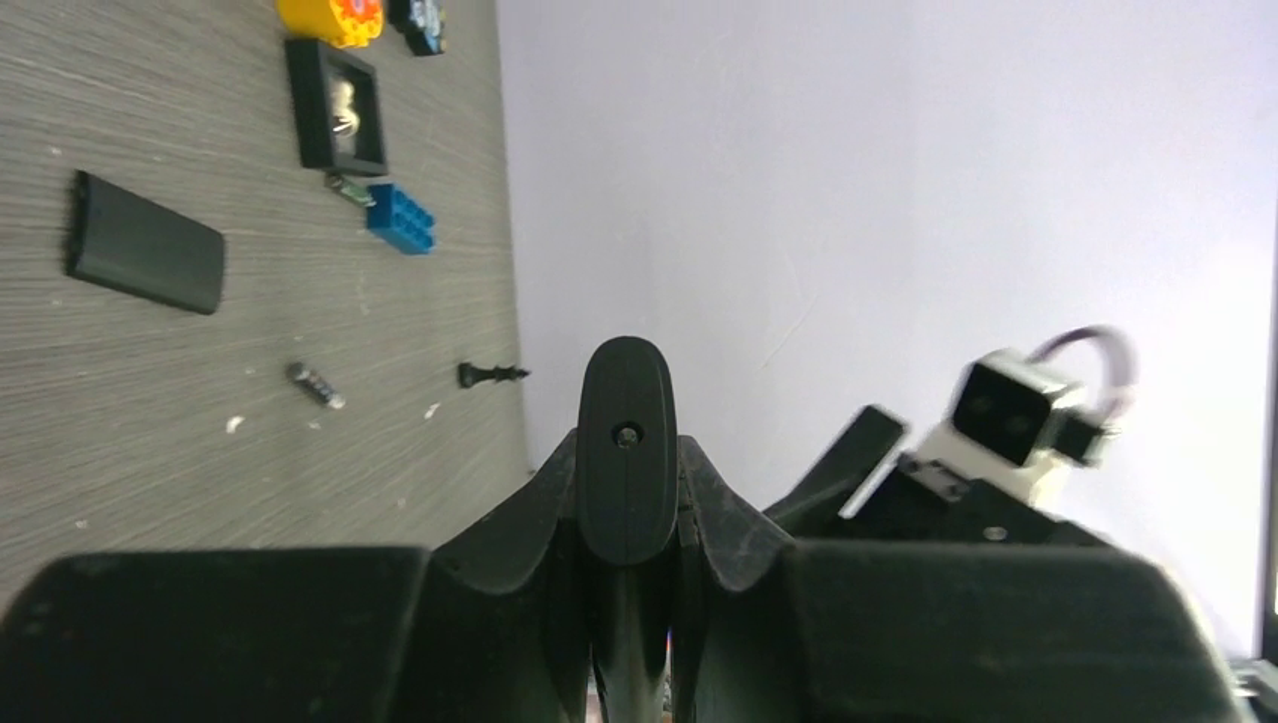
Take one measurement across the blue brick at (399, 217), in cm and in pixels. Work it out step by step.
Actual span: about 3.6 cm
Edges: (385, 239), (412, 199)
Span in the image = sqrt((412 - 385)^2 + (239 - 199)^2) = 48 px
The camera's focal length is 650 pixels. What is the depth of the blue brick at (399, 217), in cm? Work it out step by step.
Depth = focal length * actual span / span in the image = 650 * 3.6 / 48 = 48.8 cm
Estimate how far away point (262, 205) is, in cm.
33.4
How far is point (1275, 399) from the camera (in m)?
0.80
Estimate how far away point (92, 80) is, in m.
0.24
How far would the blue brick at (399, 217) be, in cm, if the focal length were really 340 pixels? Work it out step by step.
Depth = focal length * actual span / span in the image = 340 * 3.6 / 48 = 25.5 cm
